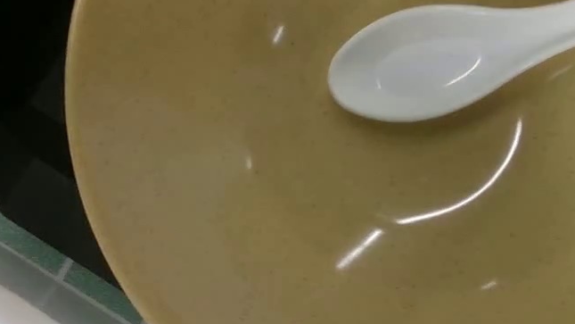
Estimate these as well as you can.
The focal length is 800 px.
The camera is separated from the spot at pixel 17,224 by 30.8 cm.
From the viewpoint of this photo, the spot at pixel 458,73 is 29.5 cm away.
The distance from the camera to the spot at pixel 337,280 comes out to 29.1 cm.
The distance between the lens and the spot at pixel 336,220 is 30.6 cm.
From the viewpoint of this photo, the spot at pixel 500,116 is 30.7 cm away.
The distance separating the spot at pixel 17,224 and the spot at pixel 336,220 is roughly 12.0 cm.
